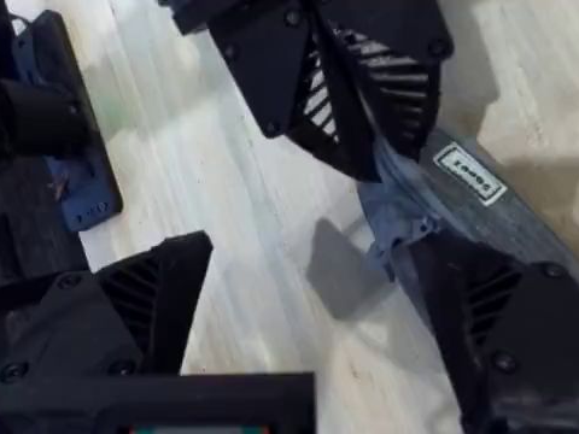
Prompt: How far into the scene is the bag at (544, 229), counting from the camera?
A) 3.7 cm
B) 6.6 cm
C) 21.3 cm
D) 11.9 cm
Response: C)

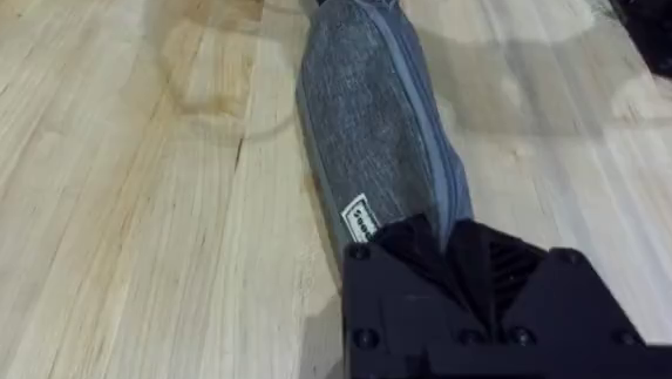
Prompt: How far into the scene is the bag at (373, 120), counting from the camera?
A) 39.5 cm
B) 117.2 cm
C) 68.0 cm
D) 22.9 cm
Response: D)

